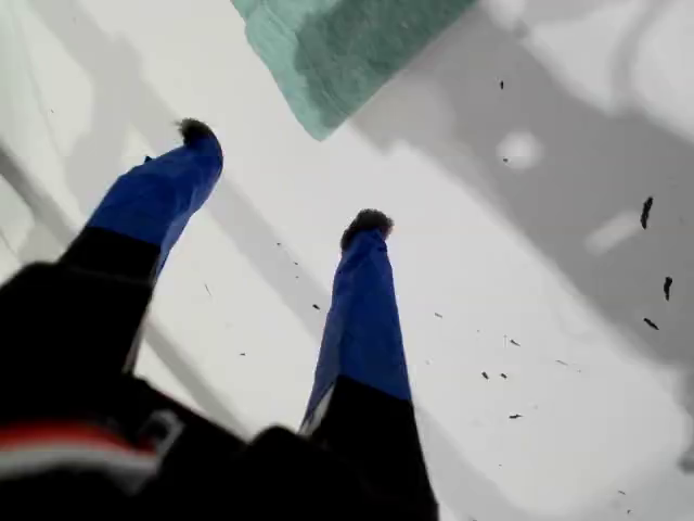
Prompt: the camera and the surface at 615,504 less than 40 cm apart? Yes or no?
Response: Yes.

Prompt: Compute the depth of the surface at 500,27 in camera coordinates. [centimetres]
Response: 16.5 cm.

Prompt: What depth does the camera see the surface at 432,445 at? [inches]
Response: 11.3 in.

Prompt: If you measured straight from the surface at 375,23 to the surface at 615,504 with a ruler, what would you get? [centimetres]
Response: 23.2 cm.

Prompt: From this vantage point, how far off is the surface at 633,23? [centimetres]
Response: 14.8 cm.

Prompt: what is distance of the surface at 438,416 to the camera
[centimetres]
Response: 27.4 cm.

